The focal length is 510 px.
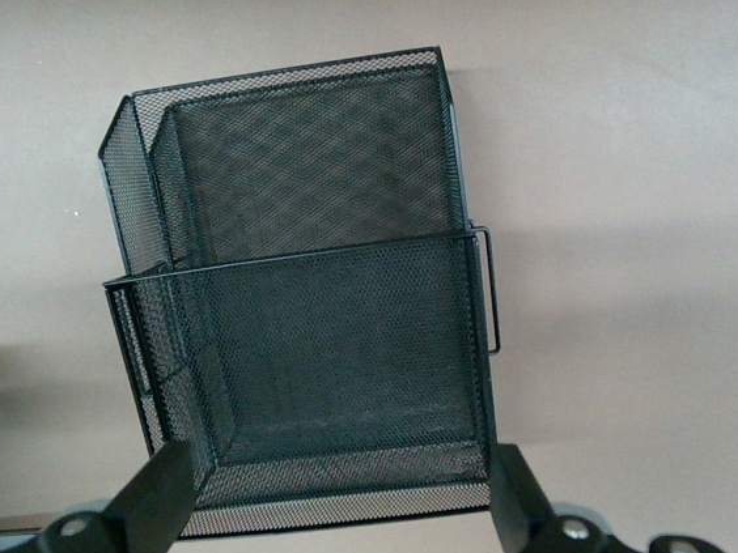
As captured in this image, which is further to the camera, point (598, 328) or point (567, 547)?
point (598, 328)

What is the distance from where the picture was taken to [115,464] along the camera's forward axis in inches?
21.25

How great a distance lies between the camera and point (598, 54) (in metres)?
0.431

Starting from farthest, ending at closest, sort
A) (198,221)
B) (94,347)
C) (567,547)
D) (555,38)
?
(94,347) → (198,221) → (555,38) → (567,547)

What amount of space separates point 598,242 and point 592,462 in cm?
22.5

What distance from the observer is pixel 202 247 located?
48.4cm

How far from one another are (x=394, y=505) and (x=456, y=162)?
0.278 metres

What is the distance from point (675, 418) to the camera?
1.616 ft

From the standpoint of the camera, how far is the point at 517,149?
451mm

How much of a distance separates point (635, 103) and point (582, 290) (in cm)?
17.3

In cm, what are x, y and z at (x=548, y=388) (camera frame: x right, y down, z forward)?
(17.7, 11.1, 49.4)

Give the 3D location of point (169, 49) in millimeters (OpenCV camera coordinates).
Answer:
(-179, -204, 452)

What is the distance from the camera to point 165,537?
0.432 ft

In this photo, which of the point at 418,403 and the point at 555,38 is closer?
the point at 555,38

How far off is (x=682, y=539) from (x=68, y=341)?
554mm

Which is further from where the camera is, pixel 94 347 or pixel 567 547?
pixel 94 347

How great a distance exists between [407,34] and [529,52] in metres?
0.107

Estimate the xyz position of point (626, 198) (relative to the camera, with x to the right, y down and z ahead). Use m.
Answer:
(0.235, -0.072, 0.453)

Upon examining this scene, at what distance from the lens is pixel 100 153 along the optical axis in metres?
0.357

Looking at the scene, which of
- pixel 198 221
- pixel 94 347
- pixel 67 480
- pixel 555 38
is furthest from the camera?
pixel 67 480

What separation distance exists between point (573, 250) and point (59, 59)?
50.2 cm

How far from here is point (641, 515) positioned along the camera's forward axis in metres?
0.515

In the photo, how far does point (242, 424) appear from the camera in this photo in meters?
0.508
